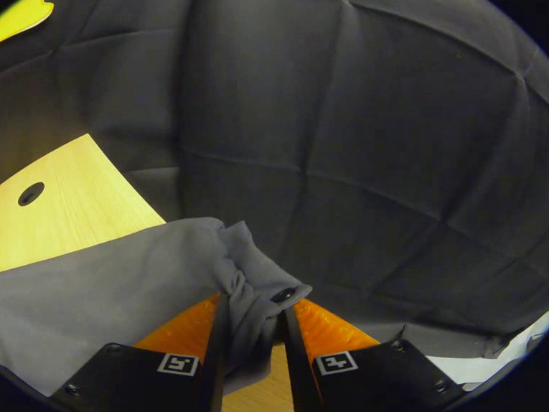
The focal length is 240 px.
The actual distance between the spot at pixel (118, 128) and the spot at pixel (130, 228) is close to 318 mm.
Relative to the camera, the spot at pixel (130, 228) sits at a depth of 194 mm.
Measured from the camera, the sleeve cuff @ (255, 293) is 132 mm away.
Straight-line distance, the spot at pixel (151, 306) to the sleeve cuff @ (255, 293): 70 mm.
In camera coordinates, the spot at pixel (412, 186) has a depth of 389 mm.
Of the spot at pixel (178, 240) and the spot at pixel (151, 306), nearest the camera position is the spot at pixel (151, 306).
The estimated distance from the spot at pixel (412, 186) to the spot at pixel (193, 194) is 476 mm.
